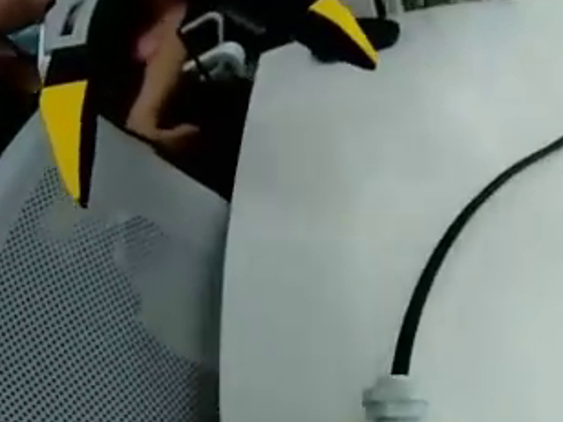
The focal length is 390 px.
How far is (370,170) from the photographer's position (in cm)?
27.1

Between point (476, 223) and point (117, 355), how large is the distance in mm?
227

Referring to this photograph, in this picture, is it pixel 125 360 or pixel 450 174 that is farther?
pixel 450 174

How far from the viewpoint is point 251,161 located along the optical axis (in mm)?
334

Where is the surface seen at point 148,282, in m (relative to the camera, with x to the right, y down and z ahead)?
(-0.088, 0.043, 0.239)

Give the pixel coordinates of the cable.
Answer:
(499, 181)

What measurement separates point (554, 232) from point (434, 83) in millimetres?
188

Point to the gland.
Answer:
[395,419]

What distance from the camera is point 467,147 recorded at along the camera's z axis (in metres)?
0.251

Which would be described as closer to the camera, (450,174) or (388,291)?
(388,291)

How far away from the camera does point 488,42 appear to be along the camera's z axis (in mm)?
337

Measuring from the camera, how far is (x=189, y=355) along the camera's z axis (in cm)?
23.2

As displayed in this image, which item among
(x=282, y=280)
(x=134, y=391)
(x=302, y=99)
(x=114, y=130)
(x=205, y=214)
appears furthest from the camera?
(x=302, y=99)

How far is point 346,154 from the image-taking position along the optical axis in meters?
0.293

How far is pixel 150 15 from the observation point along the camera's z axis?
0.194 metres

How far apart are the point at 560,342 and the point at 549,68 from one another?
267 millimetres

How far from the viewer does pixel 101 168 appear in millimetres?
246

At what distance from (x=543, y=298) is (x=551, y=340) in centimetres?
2.4

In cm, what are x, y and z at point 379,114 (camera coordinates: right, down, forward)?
(7.9, -8.3, 31.2)
